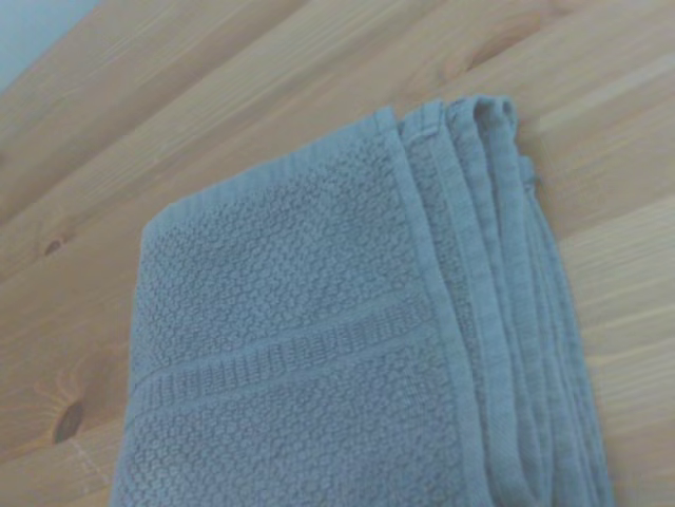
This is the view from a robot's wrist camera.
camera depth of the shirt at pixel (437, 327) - Shirt not found.
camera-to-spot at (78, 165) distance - 44.9 cm.
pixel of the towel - (327, 350)
